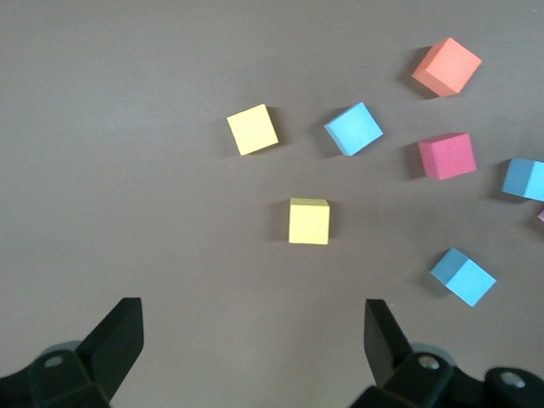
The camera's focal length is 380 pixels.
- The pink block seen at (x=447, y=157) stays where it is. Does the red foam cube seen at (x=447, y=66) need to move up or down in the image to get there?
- down
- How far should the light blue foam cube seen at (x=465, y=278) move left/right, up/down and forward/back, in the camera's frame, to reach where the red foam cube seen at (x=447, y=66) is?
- left by 4.5 centimeters, then up by 33.1 centimeters, then back by 3.7 centimeters
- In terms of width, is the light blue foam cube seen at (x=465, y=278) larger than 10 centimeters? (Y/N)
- N
